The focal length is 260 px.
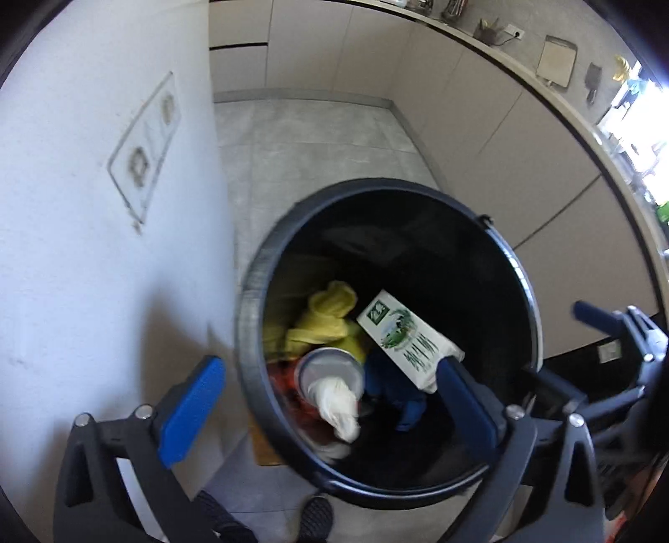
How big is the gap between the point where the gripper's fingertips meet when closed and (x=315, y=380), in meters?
0.145

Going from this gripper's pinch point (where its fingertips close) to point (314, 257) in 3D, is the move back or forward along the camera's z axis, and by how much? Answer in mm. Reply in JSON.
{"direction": "forward", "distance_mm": 118}

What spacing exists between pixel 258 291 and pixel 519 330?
22.0 centimetres

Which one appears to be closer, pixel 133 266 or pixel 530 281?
pixel 133 266

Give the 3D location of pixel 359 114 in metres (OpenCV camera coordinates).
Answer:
(0.218, -1.123, 1.387)

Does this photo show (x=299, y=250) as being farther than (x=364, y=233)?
No

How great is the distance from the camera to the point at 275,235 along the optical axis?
16.8 cm

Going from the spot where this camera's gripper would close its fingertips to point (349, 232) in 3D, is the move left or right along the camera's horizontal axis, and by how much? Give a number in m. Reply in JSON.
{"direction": "right", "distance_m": 0.022}

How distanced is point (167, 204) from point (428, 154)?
140.3 cm

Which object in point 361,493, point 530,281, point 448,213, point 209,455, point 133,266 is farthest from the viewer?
point 530,281

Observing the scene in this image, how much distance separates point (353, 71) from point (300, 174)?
91.7 centimetres

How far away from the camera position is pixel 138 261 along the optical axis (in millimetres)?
179

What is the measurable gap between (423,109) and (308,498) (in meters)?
1.887

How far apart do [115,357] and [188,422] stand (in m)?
0.112

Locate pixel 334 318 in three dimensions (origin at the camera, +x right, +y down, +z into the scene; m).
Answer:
(0.010, 0.041, 0.314)

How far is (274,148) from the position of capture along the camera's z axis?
1.124 m

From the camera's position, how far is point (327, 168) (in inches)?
44.13

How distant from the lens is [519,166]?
2.191 ft

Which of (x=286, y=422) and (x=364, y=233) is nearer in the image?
(x=286, y=422)

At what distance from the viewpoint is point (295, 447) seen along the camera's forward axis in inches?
4.58

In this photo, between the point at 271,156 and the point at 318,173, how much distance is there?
253mm

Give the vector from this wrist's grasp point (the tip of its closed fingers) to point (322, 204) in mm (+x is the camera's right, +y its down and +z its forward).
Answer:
(-2, -95, 52)

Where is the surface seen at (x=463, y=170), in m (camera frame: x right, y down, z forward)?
(0.645, -0.545, 0.988)

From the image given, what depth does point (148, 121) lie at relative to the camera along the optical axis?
16.4 cm

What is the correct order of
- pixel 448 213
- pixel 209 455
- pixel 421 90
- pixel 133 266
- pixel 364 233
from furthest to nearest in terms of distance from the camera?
1. pixel 421 90
2. pixel 209 455
3. pixel 364 233
4. pixel 448 213
5. pixel 133 266

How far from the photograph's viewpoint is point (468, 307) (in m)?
0.243

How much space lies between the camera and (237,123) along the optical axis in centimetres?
117.4
